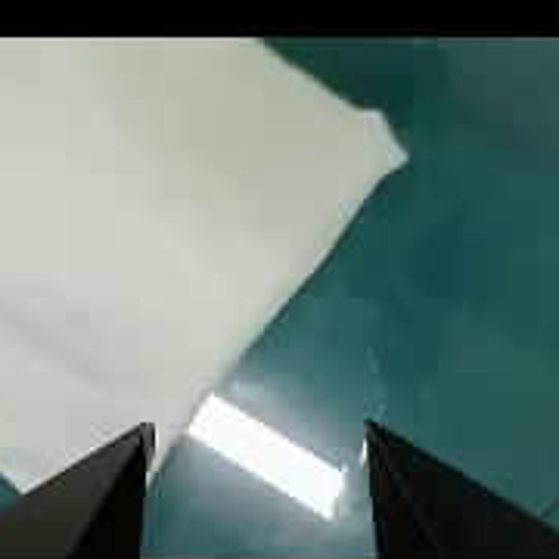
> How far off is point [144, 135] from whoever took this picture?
0.305 meters.
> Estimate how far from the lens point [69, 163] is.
0.310 meters.
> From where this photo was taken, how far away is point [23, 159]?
0.311 meters.
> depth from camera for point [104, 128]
0.306 meters.
